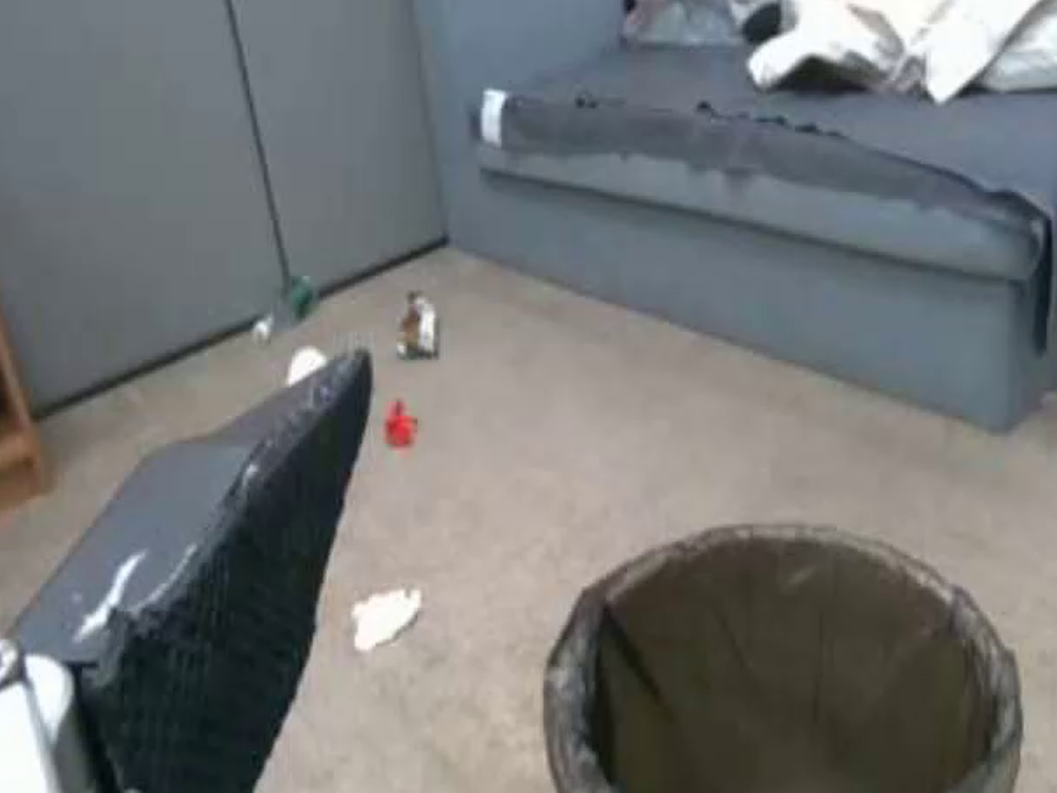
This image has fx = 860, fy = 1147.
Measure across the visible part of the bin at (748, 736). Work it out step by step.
Actual span ≈ 23.8 cm
Edges: (547, 739), (1021, 734)
Span in the image = √((1021 - 547)² + (739 - 734)²) = 474 px
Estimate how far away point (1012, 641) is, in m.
0.848
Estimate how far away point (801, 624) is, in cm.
57.9
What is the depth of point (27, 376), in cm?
156.3
